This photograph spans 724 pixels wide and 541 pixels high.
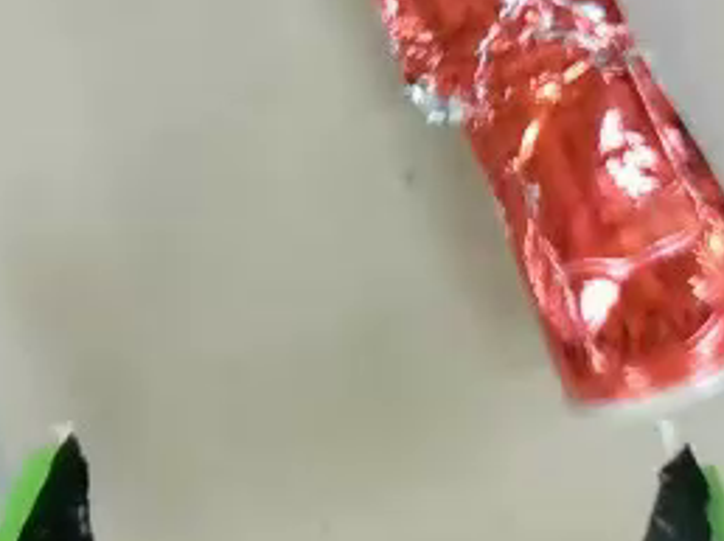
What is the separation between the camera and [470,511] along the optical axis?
0.26 metres

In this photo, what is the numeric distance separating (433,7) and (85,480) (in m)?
0.11

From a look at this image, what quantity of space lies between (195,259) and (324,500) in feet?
0.23

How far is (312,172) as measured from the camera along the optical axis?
0.24 meters

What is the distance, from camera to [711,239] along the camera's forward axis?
192mm

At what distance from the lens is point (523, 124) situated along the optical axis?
19.3 cm

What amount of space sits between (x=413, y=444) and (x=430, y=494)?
0.049ft

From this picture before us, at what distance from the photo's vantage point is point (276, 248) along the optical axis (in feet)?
0.80

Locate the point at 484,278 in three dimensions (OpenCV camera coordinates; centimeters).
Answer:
(2.9, 0.2, 24.1)

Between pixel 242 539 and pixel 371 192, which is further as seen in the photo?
pixel 242 539

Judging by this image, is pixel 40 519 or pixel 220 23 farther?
pixel 220 23

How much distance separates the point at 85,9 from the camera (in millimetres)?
231

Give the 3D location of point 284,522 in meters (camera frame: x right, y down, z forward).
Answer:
(-0.020, 0.066, 0.262)

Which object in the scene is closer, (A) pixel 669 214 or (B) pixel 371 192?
(A) pixel 669 214

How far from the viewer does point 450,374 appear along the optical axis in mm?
248

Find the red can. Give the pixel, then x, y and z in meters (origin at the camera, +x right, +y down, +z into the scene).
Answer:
(557, 130), at (0.037, -0.027, 0.191)

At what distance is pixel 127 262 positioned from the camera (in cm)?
24.7

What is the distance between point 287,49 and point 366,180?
0.04 m
